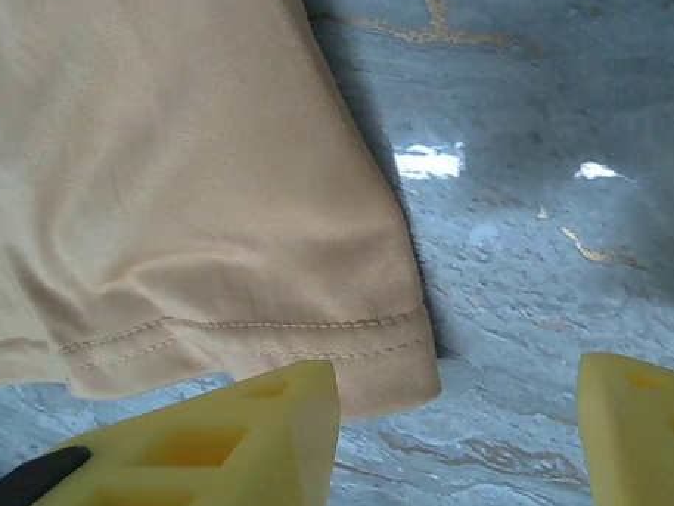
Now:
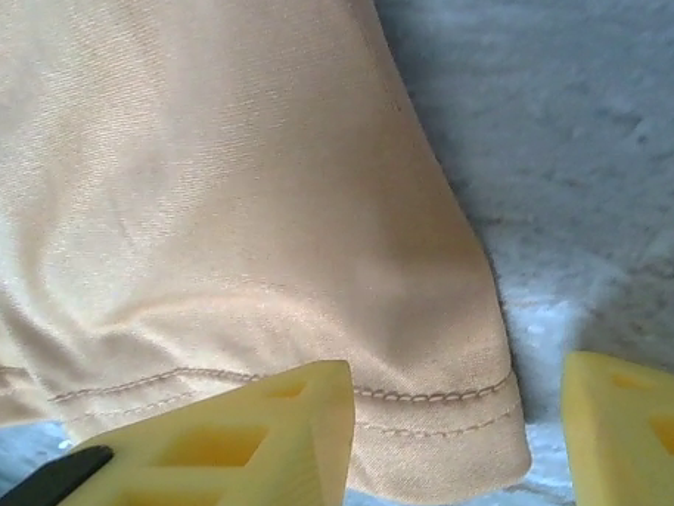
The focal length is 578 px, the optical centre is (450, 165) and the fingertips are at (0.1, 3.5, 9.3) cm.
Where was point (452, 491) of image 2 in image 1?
[370, 407]
